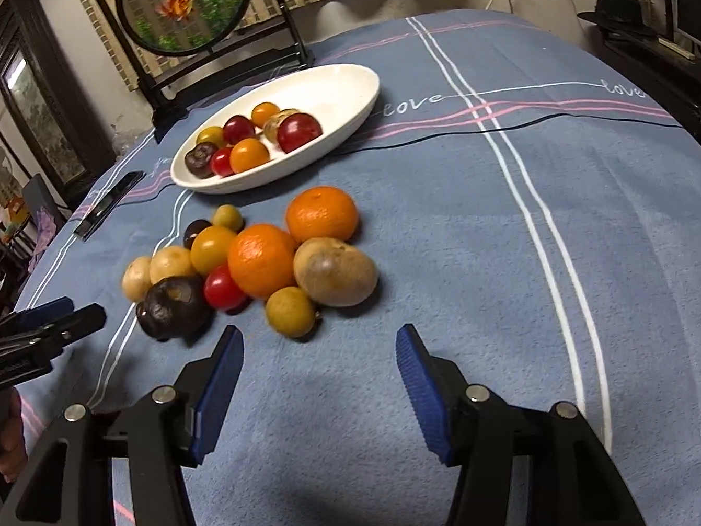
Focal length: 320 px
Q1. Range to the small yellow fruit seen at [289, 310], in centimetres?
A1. around 15.9 centimetres

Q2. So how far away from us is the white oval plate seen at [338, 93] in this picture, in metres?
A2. around 0.355 metres

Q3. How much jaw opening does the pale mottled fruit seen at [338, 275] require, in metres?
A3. around 0.043 metres

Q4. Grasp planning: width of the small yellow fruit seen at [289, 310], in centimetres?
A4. around 2.4 centimetres

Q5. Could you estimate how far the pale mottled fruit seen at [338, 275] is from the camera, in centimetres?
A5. around 14.9 centimetres

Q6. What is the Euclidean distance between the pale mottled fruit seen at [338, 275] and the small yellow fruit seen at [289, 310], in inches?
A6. around 1.3 inches

